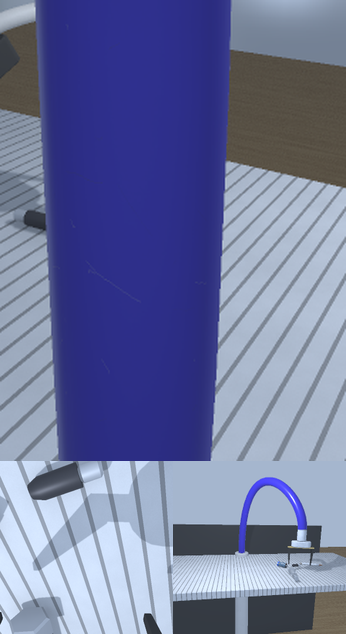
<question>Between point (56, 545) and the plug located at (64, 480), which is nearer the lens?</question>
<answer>The plug located at (64, 480).</answer>
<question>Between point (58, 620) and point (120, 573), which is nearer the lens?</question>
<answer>Point (120, 573).</answer>
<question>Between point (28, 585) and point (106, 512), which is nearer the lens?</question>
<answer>Point (106, 512).</answer>
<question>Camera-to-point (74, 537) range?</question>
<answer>15.2 centimetres.</answer>
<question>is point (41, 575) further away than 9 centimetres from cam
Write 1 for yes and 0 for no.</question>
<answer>1</answer>
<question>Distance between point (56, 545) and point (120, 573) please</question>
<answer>5.6 centimetres.</answer>
